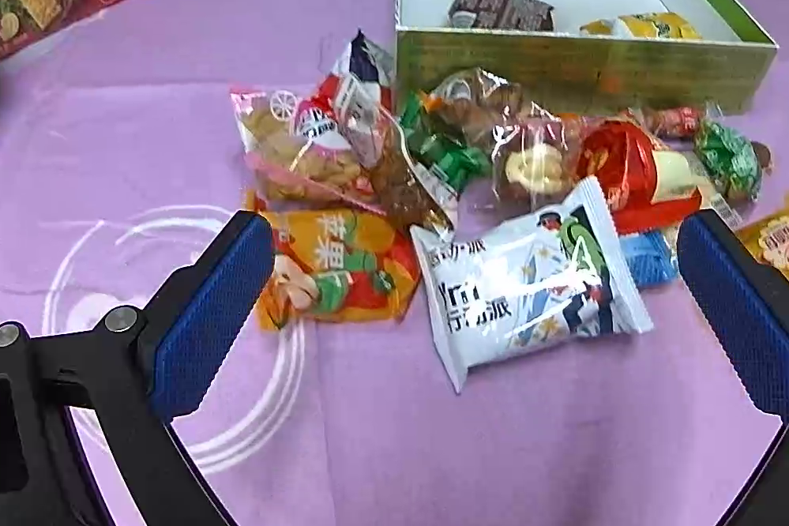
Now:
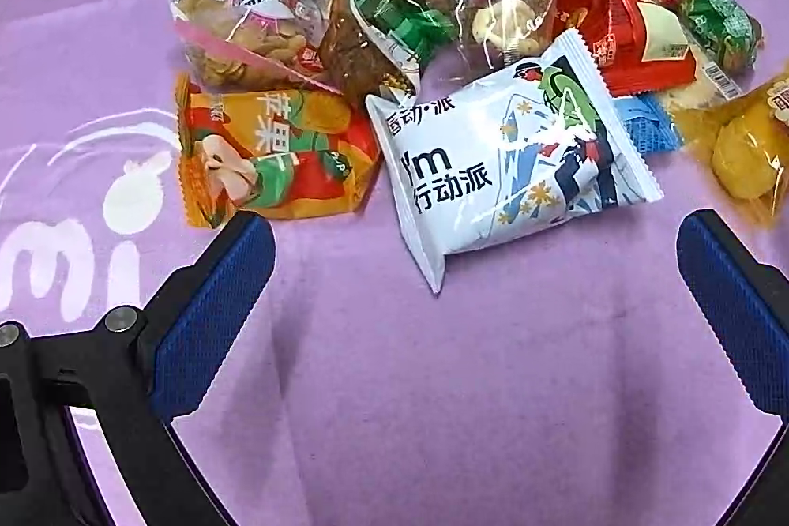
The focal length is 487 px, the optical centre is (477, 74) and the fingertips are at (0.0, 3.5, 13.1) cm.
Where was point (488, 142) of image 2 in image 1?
[511, 283]
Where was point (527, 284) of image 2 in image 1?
[533, 391]
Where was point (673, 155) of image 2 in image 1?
[670, 284]
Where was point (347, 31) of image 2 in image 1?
[397, 168]
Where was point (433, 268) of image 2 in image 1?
[457, 373]
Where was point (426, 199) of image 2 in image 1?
[457, 322]
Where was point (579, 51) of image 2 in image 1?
[595, 200]
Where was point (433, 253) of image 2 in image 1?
[458, 362]
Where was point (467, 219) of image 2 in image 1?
[488, 341]
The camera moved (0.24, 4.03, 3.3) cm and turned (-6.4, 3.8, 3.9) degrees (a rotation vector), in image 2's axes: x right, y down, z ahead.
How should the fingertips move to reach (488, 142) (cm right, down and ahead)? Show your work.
Same point in image 1: (511, 283)
Lens distortion: too large to triangulate
Depth ~ 16.3 cm
Right of the camera = (x - centre x) * depth / focal length = (488 - 477) * 16.3 / 487 = 0.4 cm
Down from the camera = (y - centre y) * depth / focal length = (142 - 74) * 16.3 / 487 = 2.3 cm
From the fingertips = (right, down, depth) - fingertips = (0.4, 2.3, 16.3) - (0.0, 3.5, 13.1) = (0.4, -1.2, 3.2) cm
Is that point where the fingertips would close? no
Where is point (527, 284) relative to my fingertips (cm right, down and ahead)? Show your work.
Same point in image 1: (533, 391)
Lens distortion: too large to triangulate
Depth ~ 16.6 cm
Right of the camera ~ 1.8 cm
Down from the camera ~ 7.7 cm
From the fingertips = (right, down, depth) - fingertips = (1.8, 7.7, 16.6) - (0.0, 3.5, 13.1) = (1.8, 4.2, 3.5) cm
Is that point where the fingertips would close? no
